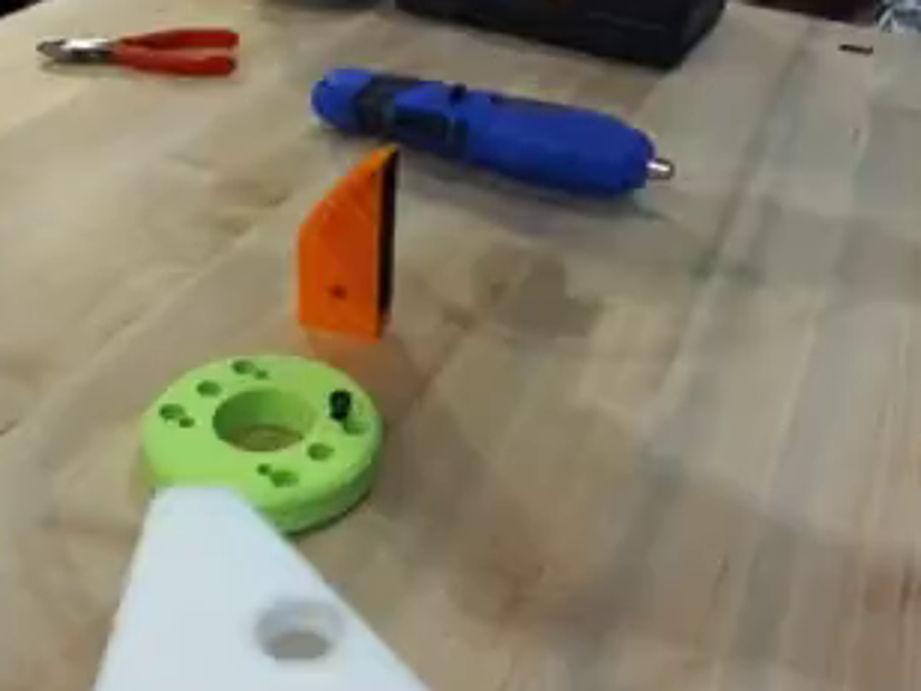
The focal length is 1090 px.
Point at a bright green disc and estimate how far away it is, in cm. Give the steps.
Pixel: (258, 426)
Edge pixels: (161, 396), (371, 473)
Size in the image = sqrt((371 - 161)^2 + (473 - 396)^2) = 224 px
Physical size: about 8.8 cm
Distance from the camera = focal length * physical size / size in the image = 1090 * 8.8 / 224 = 42.8 cm
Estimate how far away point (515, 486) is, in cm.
42.1
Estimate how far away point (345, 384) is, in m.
0.431
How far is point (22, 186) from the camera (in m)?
0.590
